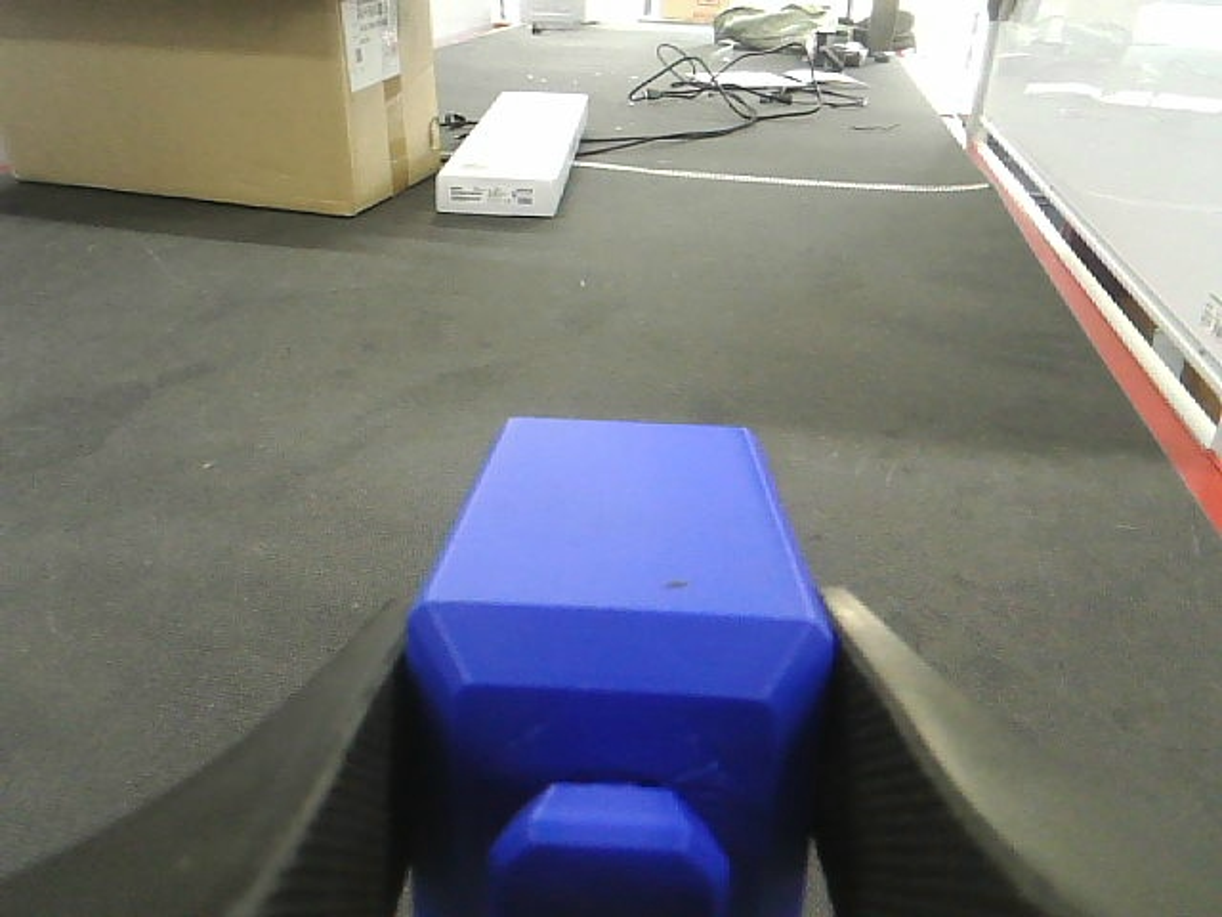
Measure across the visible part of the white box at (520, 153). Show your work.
Real span ≈ 14.5 cm
Edge pixels: (457, 150), (573, 156)
Span in pixels = √((573 − 457)² + (156 − 150)²) = 116 px
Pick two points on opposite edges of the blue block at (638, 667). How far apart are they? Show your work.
Real span ≈ 4.3 cm
Edge pixels: (409, 667), (829, 667)
Span in pixels = 829 − 409 = 420 px
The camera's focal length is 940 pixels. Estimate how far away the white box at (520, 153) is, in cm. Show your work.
Depth = focal length × real span / span in pixels = 940 × 14.5 / 116 = 117.5 cm
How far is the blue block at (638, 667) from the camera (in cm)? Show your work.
Depth = focal length × real span / span in pixels = 940 × 4.3 / 420 = 9.6 cm
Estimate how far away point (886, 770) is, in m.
0.087
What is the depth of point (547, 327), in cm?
80.6
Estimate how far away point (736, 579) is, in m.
0.104
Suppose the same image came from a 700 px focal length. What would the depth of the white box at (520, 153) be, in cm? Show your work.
Depth = focal length × real span / span in pixels = 700 × 14.5 / 116 = 87.5 cm
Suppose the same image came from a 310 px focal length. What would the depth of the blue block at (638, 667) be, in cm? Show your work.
Depth = focal length × real span / span in pixels = 310 × 4.3 / 420 = 3.2 cm
